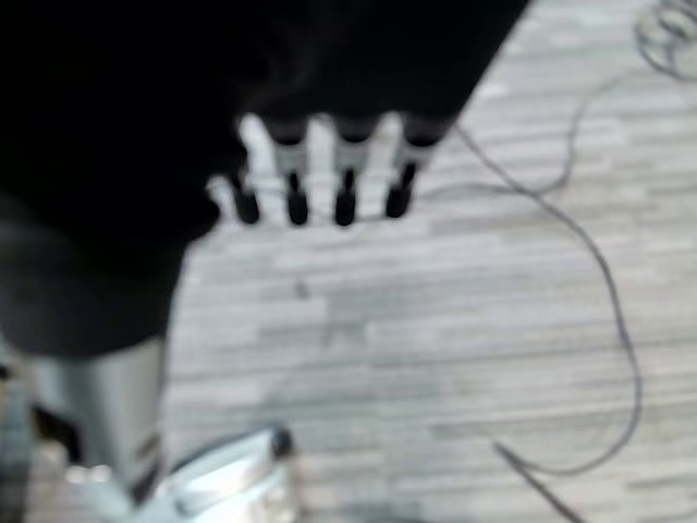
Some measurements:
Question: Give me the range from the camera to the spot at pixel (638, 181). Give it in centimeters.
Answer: 51

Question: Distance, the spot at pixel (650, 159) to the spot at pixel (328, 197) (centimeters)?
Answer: 51

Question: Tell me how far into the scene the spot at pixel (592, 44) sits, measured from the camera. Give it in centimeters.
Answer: 61

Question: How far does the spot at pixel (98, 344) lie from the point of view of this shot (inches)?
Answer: 4

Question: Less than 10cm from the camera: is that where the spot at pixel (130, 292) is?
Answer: yes

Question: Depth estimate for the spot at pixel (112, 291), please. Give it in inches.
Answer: 3

